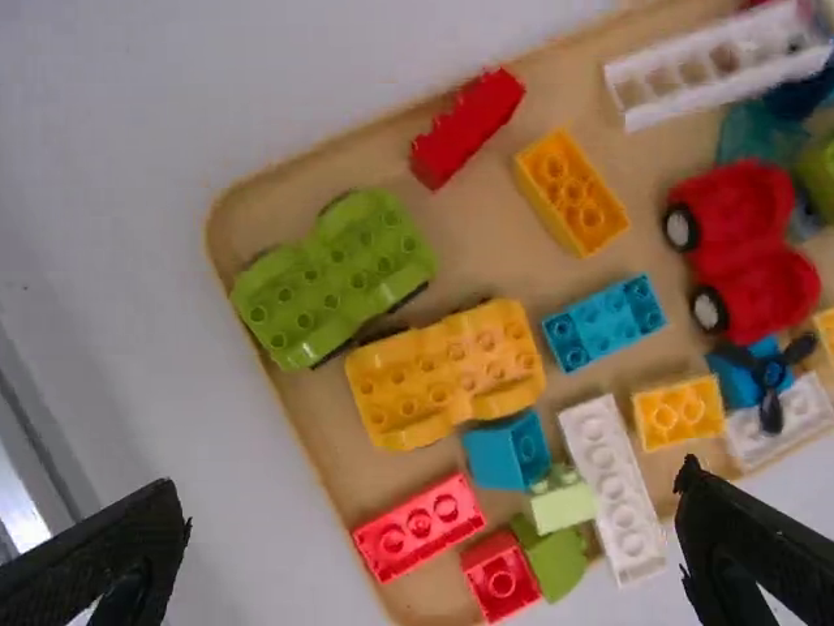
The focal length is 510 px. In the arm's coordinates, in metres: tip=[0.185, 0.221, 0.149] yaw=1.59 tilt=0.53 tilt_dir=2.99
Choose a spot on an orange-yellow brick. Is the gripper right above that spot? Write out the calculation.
Orange-yellow brick: at (572, 194)
Going straight down, the gripper lands at: (398, 410)
Offset right in the image ≈ 0.092 m
Offset up in the image ≈ 0.112 m
Image right, in the arm's axes = (cos(yaw), sin(yaw)) = (cos(1.59), sin(1.59)) = (-0.019, 1.000)
Image up, in the arm's axes = (-sin(yaw), cos(yaw)) = (-1.000, -0.019)
Move = offset right × image right + offset up × image up = 0.092 × (-0.019, 1.000) + 0.112 × (-1.000, -0.019) = (-0.114, 0.090) m
Goal = tip + move = (0.185, 0.221) + (-0.114, 0.090) = (0.071, 0.311) m
Length of the move = √((-0.114)² + 0.090²) = 0.145 m
Lined up (within 0.02 m)? 0.145 ≥ 0.02, so no
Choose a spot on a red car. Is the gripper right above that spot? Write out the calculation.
Red car: at (743, 249)
Going straight down, the gripper lands at: (398, 410)
Offset right in the image ≈ 0.186 m
Offset up in the image ≈ 0.083 m
Image right, in the arm's axes = (cos(yaw), sin(yaw)) = (cos(1.59), sin(1.59)) = (-0.019, 1.000)
Image up, in the arm's axes = (-sin(yaw), cos(yaw)) = (-1.000, -0.019)
Move = offset right × image right + offset up × image up = 0.186 × (-0.019, 1.000) + 0.083 × (-1.000, -0.019) = (-0.087, 0.184) m
Goal = tip + move = (0.185, 0.221) + (-0.087, 0.184) = (0.098, 0.405) m
Length of the move = √((-0.087)² + 0.184²) = 0.204 m
Lined up (within 0.02 m)? 0.204 ≥ 0.02, so no
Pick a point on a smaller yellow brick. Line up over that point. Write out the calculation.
Smaller yellow brick: at (678, 412)
Going straight down, the gripper lands at: (398, 410)
Offset right in the image ≈ 0.149 m
Offset up in the image ≈ -0.004 m
Image right, in the arm's axes = (cos(yaw), sin(yaw)) = (cos(1.59), sin(1.59)) = (-0.019, 1.000)
Image up, in the arm's axes = (-sin(yaw), cos(yaw)) = (-1.000, -0.019)
Move = offset right × image right + offset up × image up = 0.149 × (-0.019, 1.000) + (-0.004) × (-1.000, -0.019) = (0.001, 0.149) m
Goal = tip + move = (0.185, 0.221) + (0.001, 0.149) = (0.186, 0.370) m
Length of the move = √(0.001² + 0.149²) = 0.149 m
Lined up before moving (within 0.02 m)? 0.149 ≥ 0.02, so no
